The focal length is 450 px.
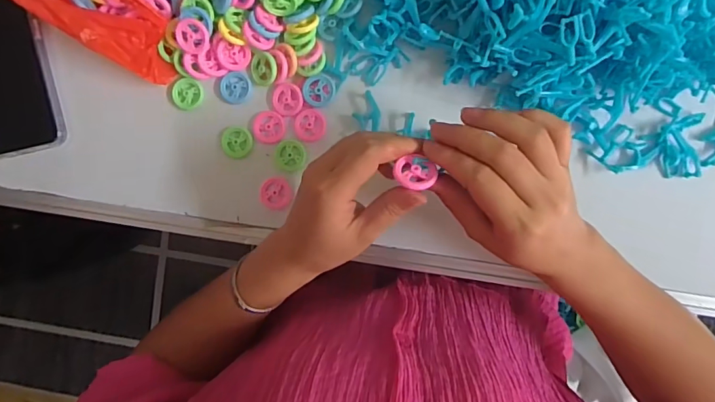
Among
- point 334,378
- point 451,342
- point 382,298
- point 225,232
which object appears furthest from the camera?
point 225,232

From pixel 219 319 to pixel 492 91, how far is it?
0.312 meters

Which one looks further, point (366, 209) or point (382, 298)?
point (382, 298)

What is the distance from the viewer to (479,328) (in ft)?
1.228

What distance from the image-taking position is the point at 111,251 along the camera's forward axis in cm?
100.5

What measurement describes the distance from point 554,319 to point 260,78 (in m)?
0.415

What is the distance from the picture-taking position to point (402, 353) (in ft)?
1.065

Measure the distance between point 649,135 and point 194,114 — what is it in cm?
41.1

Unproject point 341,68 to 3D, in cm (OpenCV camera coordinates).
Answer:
(-1.5, -12.0, 40.7)

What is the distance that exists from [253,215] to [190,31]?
172 mm

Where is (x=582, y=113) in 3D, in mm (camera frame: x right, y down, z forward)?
(196, -76, 392)

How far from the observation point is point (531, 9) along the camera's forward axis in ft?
1.098

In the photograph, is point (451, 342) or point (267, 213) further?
point (267, 213)

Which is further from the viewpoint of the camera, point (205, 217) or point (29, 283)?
point (29, 283)

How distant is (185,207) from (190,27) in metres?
0.166

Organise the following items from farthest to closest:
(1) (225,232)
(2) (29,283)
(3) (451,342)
(2) (29,283)
(1) (225,232)
(3) (451,342)

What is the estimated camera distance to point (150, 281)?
3.226 feet

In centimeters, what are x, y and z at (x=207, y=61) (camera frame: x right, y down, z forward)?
(-13.7, -12.7, 40.9)

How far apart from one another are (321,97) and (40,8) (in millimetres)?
240

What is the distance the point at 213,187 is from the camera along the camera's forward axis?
43.0 centimetres

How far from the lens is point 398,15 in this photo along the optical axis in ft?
1.238

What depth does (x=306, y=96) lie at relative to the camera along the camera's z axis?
0.407 meters

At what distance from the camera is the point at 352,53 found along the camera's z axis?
0.405 metres
